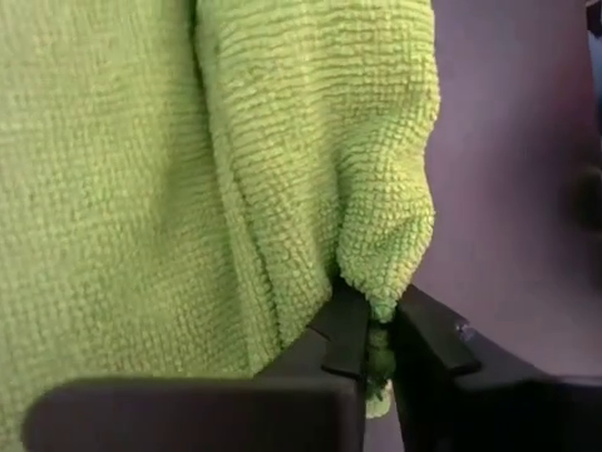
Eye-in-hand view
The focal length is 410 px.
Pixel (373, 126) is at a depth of 96 mm.
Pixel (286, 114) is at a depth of 92 mm.
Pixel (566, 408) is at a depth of 32 mm.
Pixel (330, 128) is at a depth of 97 mm.
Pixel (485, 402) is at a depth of 46 mm.
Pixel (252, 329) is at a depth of 98 mm.
